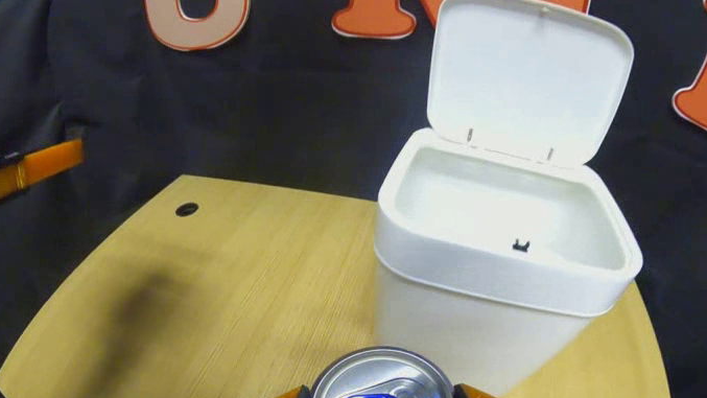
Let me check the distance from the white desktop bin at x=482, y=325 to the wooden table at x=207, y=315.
37.0 centimetres
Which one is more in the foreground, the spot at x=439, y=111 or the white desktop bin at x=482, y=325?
The closer one is the white desktop bin at x=482, y=325.
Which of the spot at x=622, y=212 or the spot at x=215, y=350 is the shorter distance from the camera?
The spot at x=215, y=350 sits closer.
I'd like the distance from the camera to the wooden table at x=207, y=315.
The depth is 41.4 centimetres.
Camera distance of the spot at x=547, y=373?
33.0 centimetres.
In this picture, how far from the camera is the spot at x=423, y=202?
Roughly 37.6 centimetres from the viewpoint.
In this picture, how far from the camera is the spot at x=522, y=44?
25.7 centimetres or so.
